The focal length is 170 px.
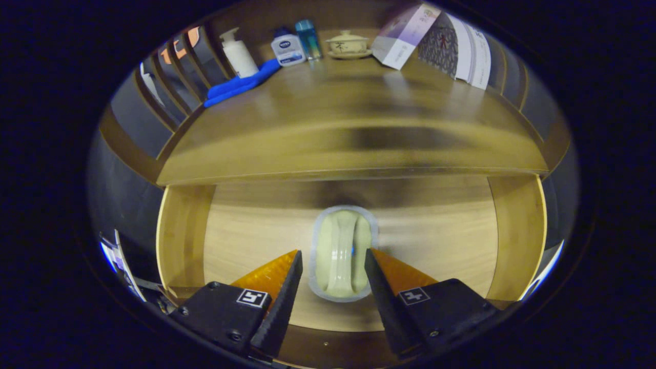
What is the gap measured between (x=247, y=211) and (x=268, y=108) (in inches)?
6.65

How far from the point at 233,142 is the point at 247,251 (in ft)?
0.546

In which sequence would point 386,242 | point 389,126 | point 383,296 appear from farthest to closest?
point 386,242 > point 389,126 > point 383,296

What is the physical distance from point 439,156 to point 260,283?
0.147 metres

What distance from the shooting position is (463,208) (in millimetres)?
170

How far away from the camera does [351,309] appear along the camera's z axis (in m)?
0.141

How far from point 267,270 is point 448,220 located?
0.684 ft

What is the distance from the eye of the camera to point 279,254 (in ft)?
0.609

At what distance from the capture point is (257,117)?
146mm

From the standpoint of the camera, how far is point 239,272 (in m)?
0.177

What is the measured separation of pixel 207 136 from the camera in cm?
15.6

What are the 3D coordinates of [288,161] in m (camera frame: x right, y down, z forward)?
(-0.029, -0.020, 0.106)

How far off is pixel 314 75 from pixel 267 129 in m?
0.143

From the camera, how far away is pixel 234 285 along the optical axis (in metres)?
0.069

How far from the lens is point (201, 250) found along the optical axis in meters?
0.196

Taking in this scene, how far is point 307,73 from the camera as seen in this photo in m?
0.199

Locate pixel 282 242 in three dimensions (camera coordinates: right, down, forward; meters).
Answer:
(-0.064, 0.081, 0.194)

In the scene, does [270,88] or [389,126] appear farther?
[270,88]

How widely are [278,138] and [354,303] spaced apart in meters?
0.214

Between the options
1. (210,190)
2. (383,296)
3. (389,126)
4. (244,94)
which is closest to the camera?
(383,296)

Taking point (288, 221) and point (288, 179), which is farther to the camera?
point (288, 221)

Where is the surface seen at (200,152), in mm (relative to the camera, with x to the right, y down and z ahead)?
(-155, -45, 141)

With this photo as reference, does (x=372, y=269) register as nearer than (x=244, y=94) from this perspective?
Yes
